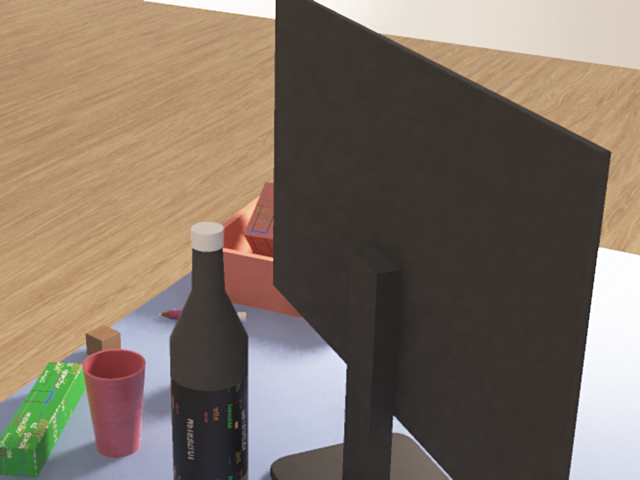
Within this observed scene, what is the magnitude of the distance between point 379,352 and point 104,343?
1.588 ft

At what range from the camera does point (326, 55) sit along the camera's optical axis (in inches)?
45.53

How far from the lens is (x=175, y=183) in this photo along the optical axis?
13.797 feet

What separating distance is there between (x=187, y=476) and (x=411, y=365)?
0.844 ft

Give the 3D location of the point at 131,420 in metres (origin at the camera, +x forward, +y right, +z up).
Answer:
(1.260, -0.201, -0.192)

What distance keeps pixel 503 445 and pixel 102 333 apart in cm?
66.8

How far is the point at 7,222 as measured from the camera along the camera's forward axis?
3.85 meters

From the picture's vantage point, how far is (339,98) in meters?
1.14

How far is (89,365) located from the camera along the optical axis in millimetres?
1267

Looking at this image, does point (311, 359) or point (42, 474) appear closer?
point (42, 474)

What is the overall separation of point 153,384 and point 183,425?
0.932 ft

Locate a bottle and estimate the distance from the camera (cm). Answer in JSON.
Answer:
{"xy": [209, 372], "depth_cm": 111.0}

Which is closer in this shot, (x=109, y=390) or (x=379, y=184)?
(x=379, y=184)

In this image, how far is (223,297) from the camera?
3.645ft

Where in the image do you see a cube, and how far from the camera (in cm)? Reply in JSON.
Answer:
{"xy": [102, 339], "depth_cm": 145.4}

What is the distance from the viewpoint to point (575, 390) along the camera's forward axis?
33.42 inches

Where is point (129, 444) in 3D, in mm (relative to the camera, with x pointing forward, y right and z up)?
(1273, -205, -220)

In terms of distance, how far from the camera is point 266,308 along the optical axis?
5.259 ft

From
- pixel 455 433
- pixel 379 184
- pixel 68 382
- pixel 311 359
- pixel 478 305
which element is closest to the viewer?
pixel 478 305
